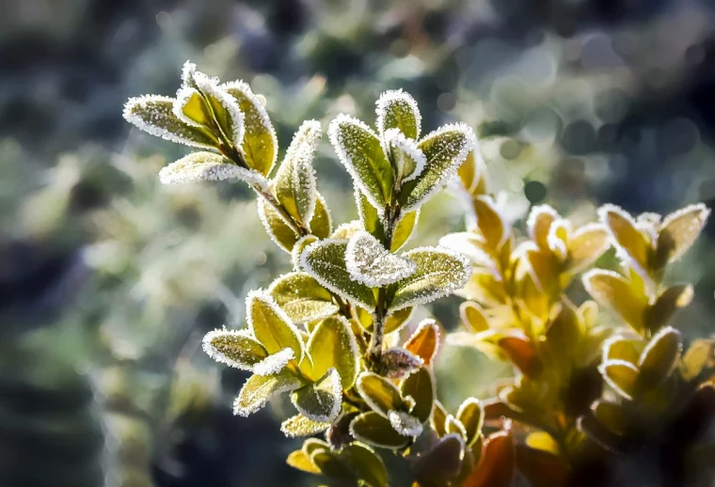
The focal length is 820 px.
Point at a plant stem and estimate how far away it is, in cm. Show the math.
Location: (383, 290)
Edges: (375, 364), (392, 206)
Size in the image = √((392 − 375)² + (364 − 206)²) = 159 px
Real size ≈ 2.7 cm
Depth = focal length × real size / size in the image = 820 × 2.7 / 159 = 13.9 cm
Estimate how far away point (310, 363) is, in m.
0.147
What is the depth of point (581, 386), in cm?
18.2
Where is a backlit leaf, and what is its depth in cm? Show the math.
Location: (299, 173)
Edges: (293, 217), (308, 120)
Size in the image = √((308 − 293)² + (217 − 120)²) = 98 px
Real size ≈ 1.7 cm
Depth = focal length × real size / size in the image = 820 × 1.7 / 98 = 14.2 cm
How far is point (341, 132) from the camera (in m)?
0.131
